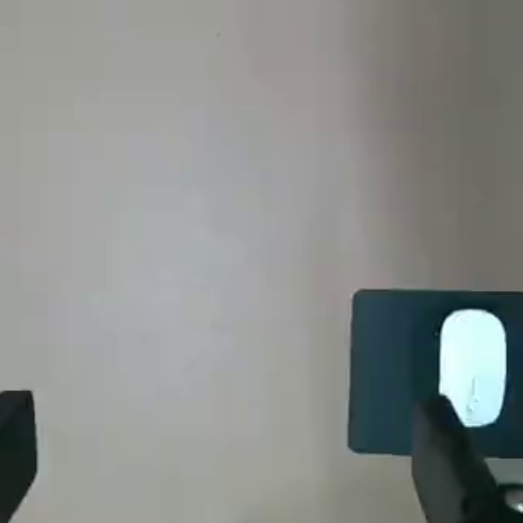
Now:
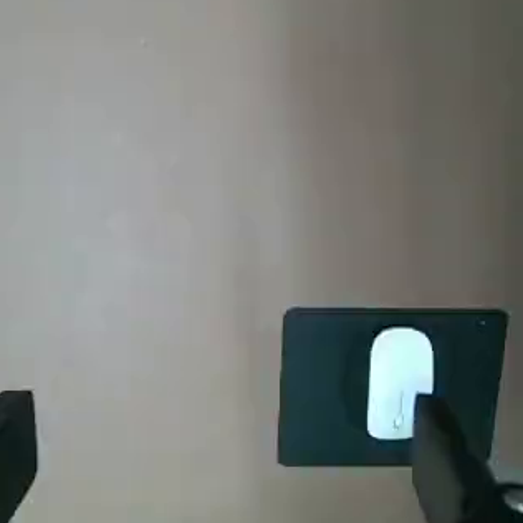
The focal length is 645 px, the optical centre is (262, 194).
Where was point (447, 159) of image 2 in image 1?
[514, 139]
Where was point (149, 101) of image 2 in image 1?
[222, 88]
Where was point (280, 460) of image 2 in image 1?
[351, 446]
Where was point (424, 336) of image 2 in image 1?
[496, 319]
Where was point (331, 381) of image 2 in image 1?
[402, 365]
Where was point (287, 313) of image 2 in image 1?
[355, 295]
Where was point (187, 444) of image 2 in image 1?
[259, 427]
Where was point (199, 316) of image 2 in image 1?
[270, 298]
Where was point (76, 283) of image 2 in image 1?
[153, 264]
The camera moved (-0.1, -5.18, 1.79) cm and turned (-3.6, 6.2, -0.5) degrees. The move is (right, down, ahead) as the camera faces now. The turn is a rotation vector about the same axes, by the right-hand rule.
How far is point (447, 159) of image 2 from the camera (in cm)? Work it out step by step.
In image 1: (514, 139)
Lens distortion: small
With the camera's turn undone = (514, 139) rotated by (3.6, -6.2, 0.5) degrees = (439, 102)
Shift in y = 102 - 159 = -57 px
Pixels from centre = 102 - 194 = -92 px
Depth = (focal length × move down - pixels from centre × move ahead) / shift = (645 × (-5.18) - (-92) × 1.79) / (-57) = (-3341.1 - (-164.68)) / (-57) = -3176.42 / (-57) = 55.7 cm
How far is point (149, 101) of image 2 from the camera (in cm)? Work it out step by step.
In image 1: (222, 88)
Lens distortion: small
With the camera's turn undone = (222, 88) rotated by (3.6, -6.2, 0.5) degrees = (151, 44)
Shift in y = 44 - 101 = -57 px
Pixels from centre = 44 - 194 = -150 px
Depth = (focal length × move down - pixels from centre × move ahead) / shift = (645 × (-5.18) - (-150) × 1.79) / (-57) = (-3341.1 - (-268.5)) / (-57) = -3072.6 / (-57) = 53.9 cm
